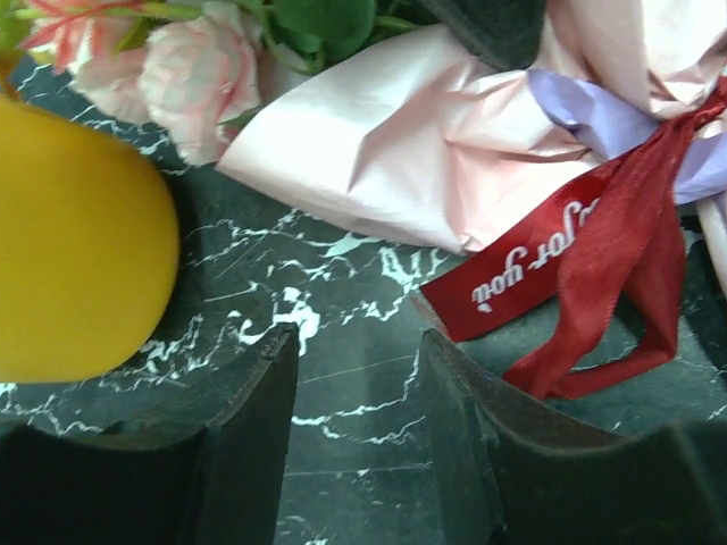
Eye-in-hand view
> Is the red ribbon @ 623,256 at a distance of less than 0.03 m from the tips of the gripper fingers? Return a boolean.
False
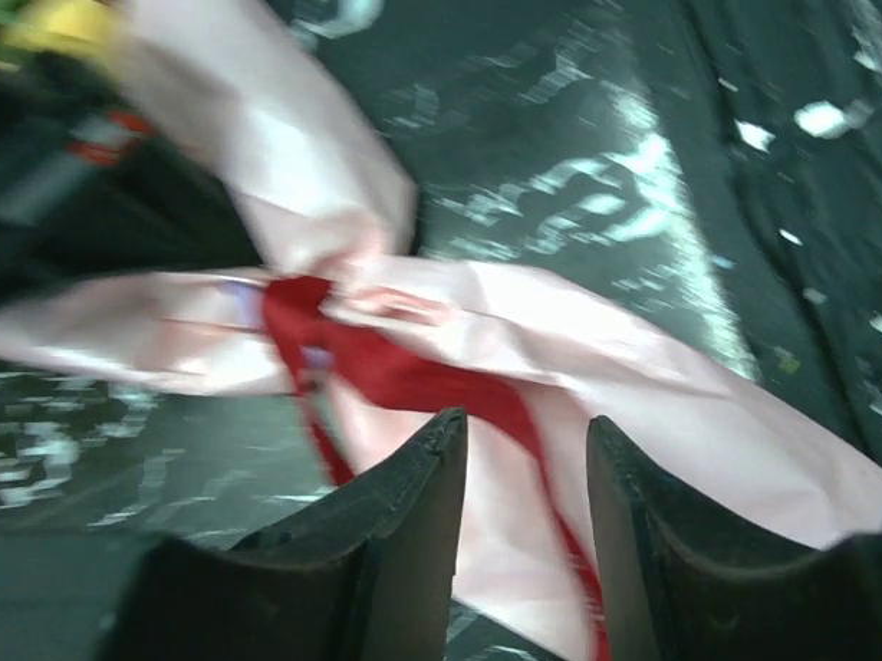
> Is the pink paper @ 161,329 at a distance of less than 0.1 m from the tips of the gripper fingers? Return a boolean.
False
